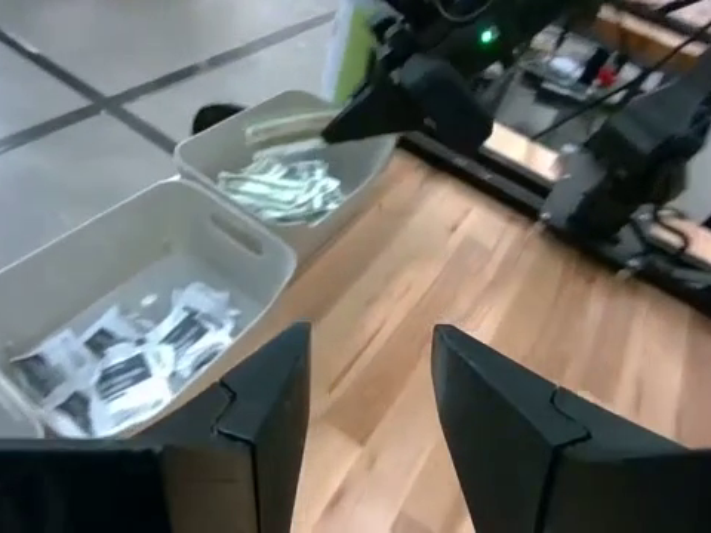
Q: Which is nearer in depth, pixel (504, 504) or pixel (608, 335)? Return JSON.
A: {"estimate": "pixel (504, 504)"}
Q: Can you tell me which is farther away, pixel (163, 111) or pixel (547, 169)? Return JSON.
A: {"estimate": "pixel (163, 111)"}
Q: What's the camera's distance to pixel (268, 447) (centimetres)? Return JSON.
A: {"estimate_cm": 6.3}
